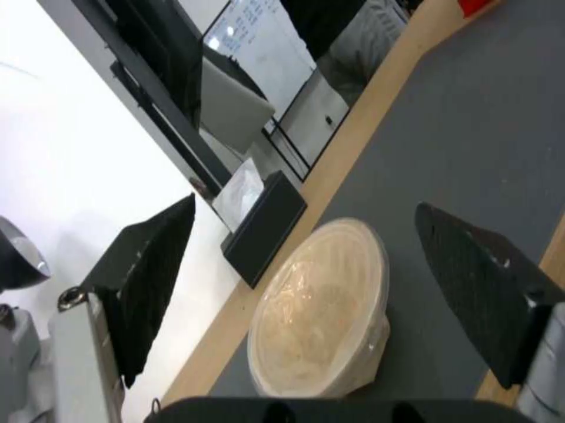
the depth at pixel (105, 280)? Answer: I'd estimate 0.078 metres.
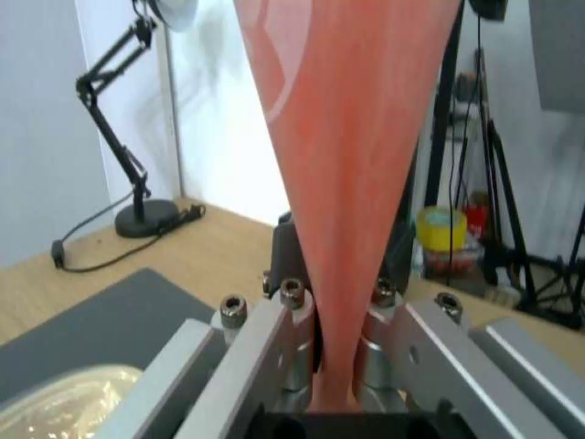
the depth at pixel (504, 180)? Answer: I'd estimate 1.806 metres.
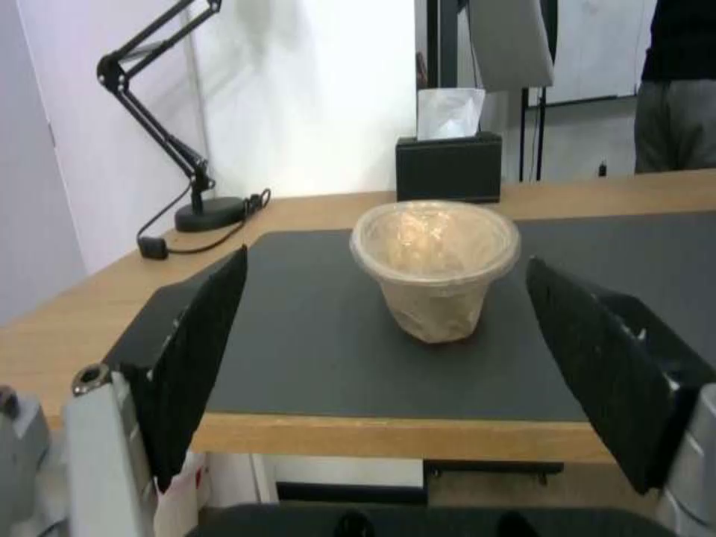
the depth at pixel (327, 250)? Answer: I'd estimate 0.549 metres.
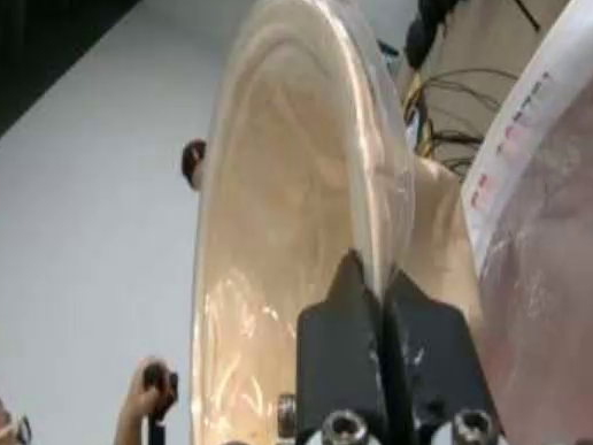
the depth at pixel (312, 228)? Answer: I'd estimate 0.207 metres.
